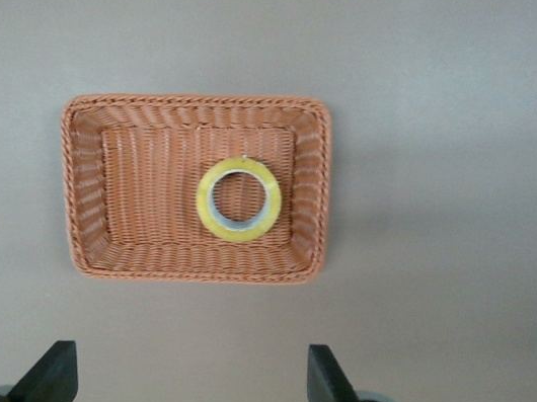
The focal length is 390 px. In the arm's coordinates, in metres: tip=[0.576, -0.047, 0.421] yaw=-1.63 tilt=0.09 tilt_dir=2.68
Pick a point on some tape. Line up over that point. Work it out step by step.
Tape: at (236, 231)
Spot straight below the gripper: (220, 215)
Error right in the picture ≈ 0.022 m
Error up in the picture ≈ -0.019 m
Picture right, in the arm's axes = (cos(yaw), sin(yaw)) = (cos(-1.63), sin(-1.63)) = (-0.059, -0.998)
Picture up, in the arm's axes = (-sin(yaw), cos(yaw)) = (0.998, -0.059)
Move = error right · picture right + error up · picture up = 0.022 · (-0.059, -0.998) + (-0.019) · (0.998, -0.059) = (-0.020, -0.021) m
New position = tip + move = (0.576, -0.047) + (-0.020, -0.021) = (0.556, -0.068) m
Distance to move = √((-0.020)² + (-0.021)²) = 0.029 m
Already lined up (within 0.02 m)? 0.029 ≥ 0.02, so no
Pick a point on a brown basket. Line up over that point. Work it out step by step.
Brown basket: at (139, 152)
Spot straight below the gripper: (220, 215)
Error right in the picture ≈ -0.114 m
Error up in the picture ≈ 0.089 m
Picture right, in the arm's axes = (cos(yaw), sin(yaw)) = (cos(-1.63), sin(-1.63)) = (-0.059, -0.998)
Picture up, in the arm's axes = (-sin(yaw), cos(yaw)) = (0.998, -0.059)
Move = error right · picture right + error up · picture up = -0.114 · (-0.059, -0.998) + 0.089 · (0.998, -0.059) = (0.096, 0.109) m
New position = tip + move = (0.576, -0.047) + (0.096, 0.109) = (0.672, 0.062) m
Distance to move = √(0.096² + 0.109²) = 0.145 m
Already lined up (within 0.02 m)? 0.145 ≥ 0.02, so no
